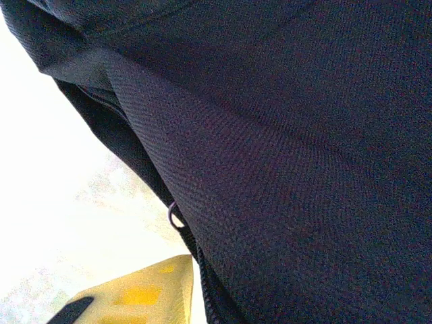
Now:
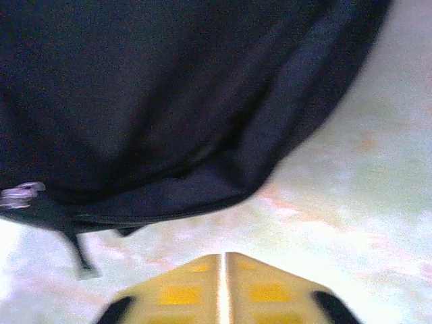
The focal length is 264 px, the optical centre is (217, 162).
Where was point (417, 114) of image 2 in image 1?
out of view
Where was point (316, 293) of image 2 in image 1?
on the gripper
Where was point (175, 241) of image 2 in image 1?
hidden
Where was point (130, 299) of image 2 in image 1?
on the gripper
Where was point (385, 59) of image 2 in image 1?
out of view
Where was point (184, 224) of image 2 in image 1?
hidden
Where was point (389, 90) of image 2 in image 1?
out of view
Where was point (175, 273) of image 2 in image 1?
on the gripper
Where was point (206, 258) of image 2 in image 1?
on the gripper
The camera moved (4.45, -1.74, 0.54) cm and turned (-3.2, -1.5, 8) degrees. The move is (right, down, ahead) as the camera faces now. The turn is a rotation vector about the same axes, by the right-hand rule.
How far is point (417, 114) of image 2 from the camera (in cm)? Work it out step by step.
Same point in image 1: out of view, so can't triangulate
Estimated depth ≈ 14.6 cm
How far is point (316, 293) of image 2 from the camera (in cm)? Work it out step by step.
Same point in image 1: it moves with the camera, so can't triangulate
Estimated depth ≈ 6.3 cm
